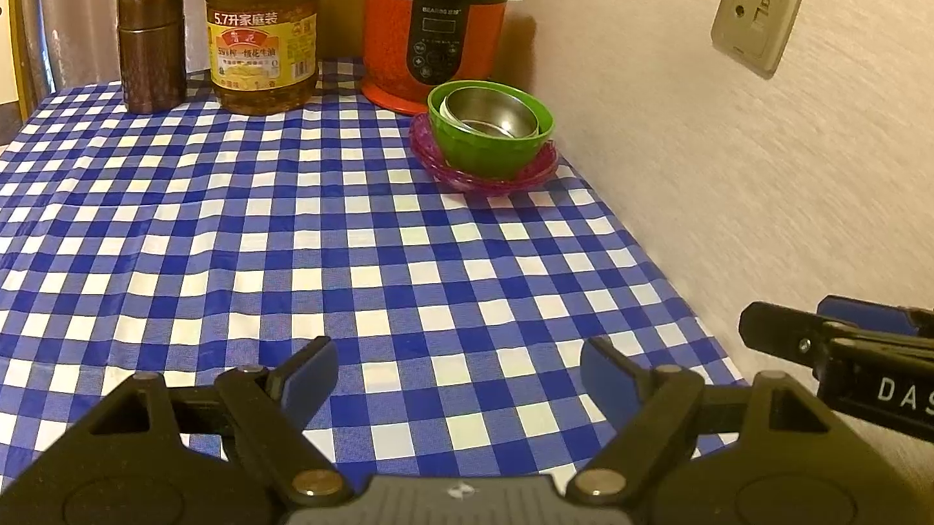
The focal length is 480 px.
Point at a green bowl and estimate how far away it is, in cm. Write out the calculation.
Position in the image: (484, 155)
Opposite edges: (429, 115), (543, 144)
Size in pixels = √((543 − 429)² + (144 − 115)²) = 118 px
Physical size ≈ 13.0 cm
Depth = focal length × physical size ÷ size in pixels = 480 × 13.0 ÷ 118 = 52.9 cm
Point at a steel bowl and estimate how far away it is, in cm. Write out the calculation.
Position in the image: (491, 111)
Opposite edges: (442, 104), (536, 118)
Size in pixels = √((536 − 442)² + (118 − 104)²) = 95 px
Physical size ≈ 11.7 cm
Depth = focal length × physical size ÷ size in pixels = 480 × 11.7 ÷ 95 = 59.1 cm
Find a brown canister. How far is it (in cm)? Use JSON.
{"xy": [150, 9], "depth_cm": 54.9}
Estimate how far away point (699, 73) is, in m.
0.436
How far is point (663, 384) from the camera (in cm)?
9.4
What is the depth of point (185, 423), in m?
0.084
